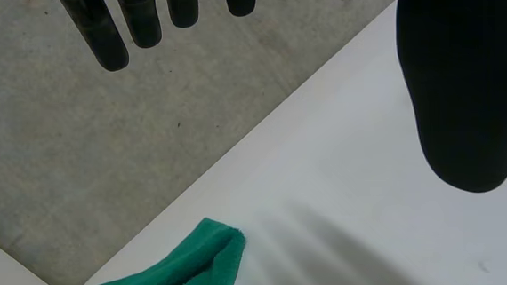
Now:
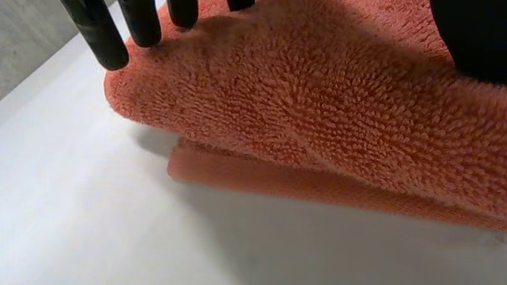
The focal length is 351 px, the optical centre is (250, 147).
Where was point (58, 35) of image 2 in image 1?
[294, 79]
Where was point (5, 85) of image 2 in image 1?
[253, 120]
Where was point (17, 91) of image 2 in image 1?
[266, 123]
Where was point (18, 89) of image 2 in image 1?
[266, 122]
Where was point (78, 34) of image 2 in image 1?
[311, 77]
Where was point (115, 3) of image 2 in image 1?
[341, 50]
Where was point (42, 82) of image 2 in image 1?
[298, 114]
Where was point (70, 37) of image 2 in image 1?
[303, 80]
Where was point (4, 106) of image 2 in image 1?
[259, 135]
